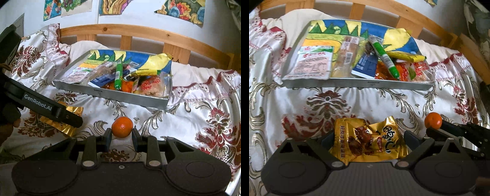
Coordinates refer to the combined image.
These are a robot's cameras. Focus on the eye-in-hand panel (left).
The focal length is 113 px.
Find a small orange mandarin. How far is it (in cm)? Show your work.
Pixel: (122, 127)
Opposite edges: (116, 137), (128, 117)
Size in pixels = √((128 − 116)² + (137 − 117)²) = 23 px
Physical size ≈ 3.0 cm
Depth = focal length × physical size ÷ size in pixels = 113 × 3.0 ÷ 23 = 14.7 cm
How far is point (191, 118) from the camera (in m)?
0.202
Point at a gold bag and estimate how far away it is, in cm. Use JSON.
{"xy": [66, 129], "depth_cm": 15.9}
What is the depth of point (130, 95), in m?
0.243
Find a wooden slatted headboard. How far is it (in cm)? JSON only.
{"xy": [135, 32], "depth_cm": 40.0}
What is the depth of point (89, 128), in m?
0.202
